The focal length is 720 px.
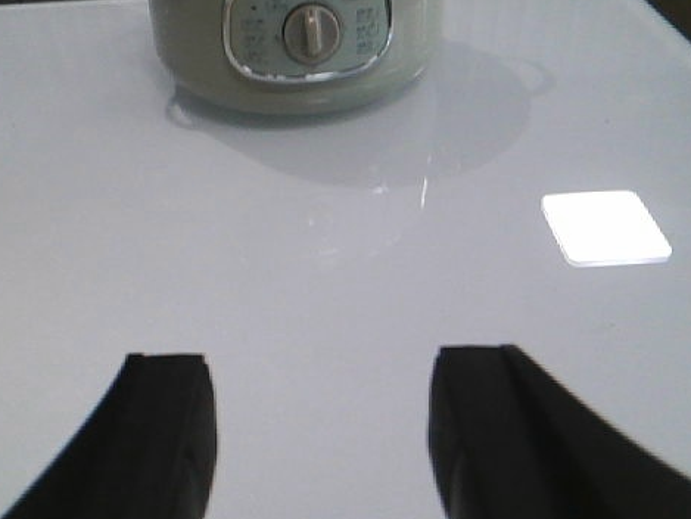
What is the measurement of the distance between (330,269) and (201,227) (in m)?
0.097

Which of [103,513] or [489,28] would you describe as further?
[489,28]

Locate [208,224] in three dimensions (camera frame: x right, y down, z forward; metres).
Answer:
(-0.091, -0.023, 0.478)

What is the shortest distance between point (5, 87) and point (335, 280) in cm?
39.0

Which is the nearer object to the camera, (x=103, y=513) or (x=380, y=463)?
(x=103, y=513)

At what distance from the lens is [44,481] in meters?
0.082

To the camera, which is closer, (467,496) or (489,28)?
(467,496)

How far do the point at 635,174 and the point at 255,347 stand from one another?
0.984ft

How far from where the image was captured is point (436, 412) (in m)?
0.110

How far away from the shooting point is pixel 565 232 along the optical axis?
46.9cm

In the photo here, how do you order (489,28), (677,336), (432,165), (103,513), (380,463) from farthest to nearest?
(489,28)
(432,165)
(677,336)
(380,463)
(103,513)

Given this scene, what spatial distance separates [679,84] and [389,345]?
390 millimetres

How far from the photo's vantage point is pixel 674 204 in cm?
49.2

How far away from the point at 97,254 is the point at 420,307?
20.7cm

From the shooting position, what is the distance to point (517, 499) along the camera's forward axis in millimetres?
85

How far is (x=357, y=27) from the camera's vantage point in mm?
505

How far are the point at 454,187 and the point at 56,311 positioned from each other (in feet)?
0.888

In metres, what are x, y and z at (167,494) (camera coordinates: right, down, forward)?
(-0.019, 0.025, 0.080)

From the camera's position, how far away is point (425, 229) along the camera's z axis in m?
0.470

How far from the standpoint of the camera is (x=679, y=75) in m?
0.628

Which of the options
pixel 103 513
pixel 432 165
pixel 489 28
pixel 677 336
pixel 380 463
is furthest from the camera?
pixel 489 28

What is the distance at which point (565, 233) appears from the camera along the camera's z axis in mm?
467

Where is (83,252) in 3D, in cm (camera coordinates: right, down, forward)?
(-16.8, -0.4, 45.9)
